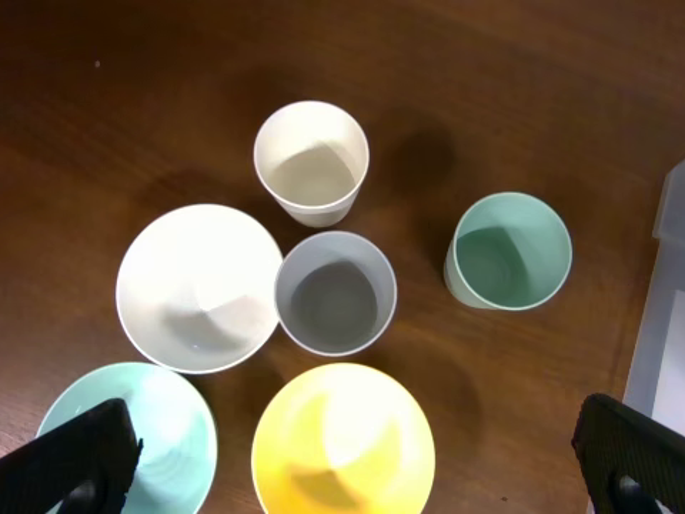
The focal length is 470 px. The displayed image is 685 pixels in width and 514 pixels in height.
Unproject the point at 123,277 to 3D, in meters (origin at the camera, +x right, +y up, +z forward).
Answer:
(-0.157, -0.015, 0.337)

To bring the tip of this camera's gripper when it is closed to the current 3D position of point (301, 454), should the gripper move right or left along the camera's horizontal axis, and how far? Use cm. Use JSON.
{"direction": "left", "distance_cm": 3.3}

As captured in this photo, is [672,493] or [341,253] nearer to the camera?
[672,493]

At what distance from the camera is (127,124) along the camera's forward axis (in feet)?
1.36

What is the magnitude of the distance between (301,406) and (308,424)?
0.052 feet

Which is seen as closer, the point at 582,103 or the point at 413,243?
the point at 413,243

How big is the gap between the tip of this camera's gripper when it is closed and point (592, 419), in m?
0.05

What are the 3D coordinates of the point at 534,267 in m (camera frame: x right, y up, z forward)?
(0.142, -0.008, 0.338)

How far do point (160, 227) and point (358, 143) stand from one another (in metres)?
0.16

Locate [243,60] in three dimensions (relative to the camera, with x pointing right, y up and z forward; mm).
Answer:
(-90, 179, 426)

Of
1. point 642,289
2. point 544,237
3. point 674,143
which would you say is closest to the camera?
point 544,237

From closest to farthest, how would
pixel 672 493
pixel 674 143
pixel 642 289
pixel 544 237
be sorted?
pixel 672 493 → pixel 544 237 → pixel 642 289 → pixel 674 143

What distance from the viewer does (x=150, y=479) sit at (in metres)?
0.34

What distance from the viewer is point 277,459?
333 millimetres

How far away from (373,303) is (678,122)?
0.32 metres

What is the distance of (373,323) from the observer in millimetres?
362

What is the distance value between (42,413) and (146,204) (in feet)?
0.59

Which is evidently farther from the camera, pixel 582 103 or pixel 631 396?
pixel 582 103

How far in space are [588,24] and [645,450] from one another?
0.47m

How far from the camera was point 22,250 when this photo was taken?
390mm

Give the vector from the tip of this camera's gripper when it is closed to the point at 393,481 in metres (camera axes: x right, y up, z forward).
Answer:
(0.034, -0.130, 0.240)

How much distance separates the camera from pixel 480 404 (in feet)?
1.16

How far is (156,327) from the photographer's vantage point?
13.91 inches

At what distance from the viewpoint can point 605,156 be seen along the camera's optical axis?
39.8cm

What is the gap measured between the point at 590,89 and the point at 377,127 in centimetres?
20.0

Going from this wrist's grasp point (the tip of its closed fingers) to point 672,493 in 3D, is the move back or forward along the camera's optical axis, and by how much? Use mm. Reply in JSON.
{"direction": "back", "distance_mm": 29}

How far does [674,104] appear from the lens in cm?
40.8
